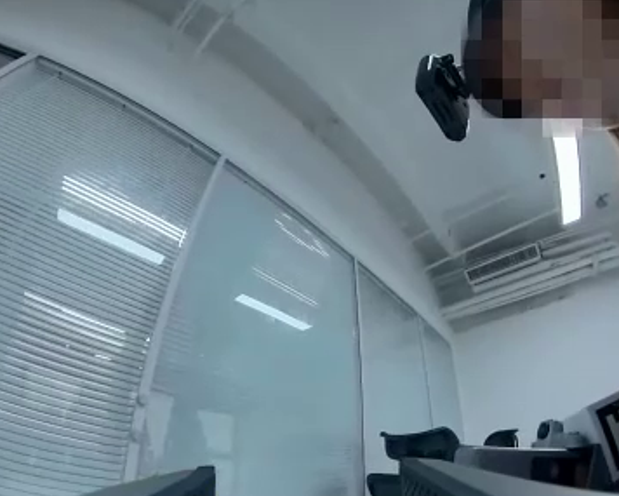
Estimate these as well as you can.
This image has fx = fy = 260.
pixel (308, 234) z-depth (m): 1.64
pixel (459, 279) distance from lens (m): 3.47
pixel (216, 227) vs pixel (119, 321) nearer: pixel (119, 321)
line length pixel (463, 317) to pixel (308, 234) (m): 2.97
